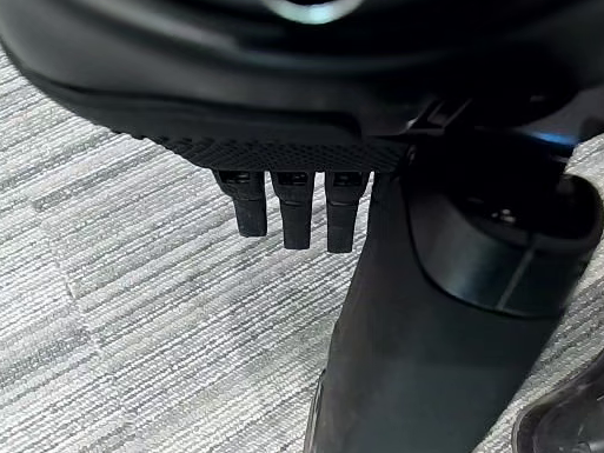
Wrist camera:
> Quick check: how far is the spot at column 432, row 365 from the spot at column 141, row 358?
(A) 62.2 cm (B) 40.5 cm
B
> Of the spot at column 263, row 352 and the spot at column 400, row 328, which is a longer way from the camera?
(A) the spot at column 400, row 328 (B) the spot at column 263, row 352
B
> Which is farther away in this picture, the spot at column 141, row 358 or the spot at column 385, row 333?
(A) the spot at column 385, row 333 (B) the spot at column 141, row 358
B
> Can you tell how far the spot at column 285, row 264 is from the camera?
(A) 175.0 cm (B) 20.2 cm (C) 85.2 cm (D) 41.5 cm
D
> How much distance separates the camera from the spot at column 204, row 341?
(A) 60.1 cm (B) 40.0 cm
B
> is the spot at column 432, row 365 further away than 9 cm from cam
(A) Yes (B) No
B
> How far is the spot at column 385, row 333 to the spot at column 285, row 264?
(A) 23.2 cm (B) 51.5 cm (C) 15.6 cm (D) 34.6 cm
D
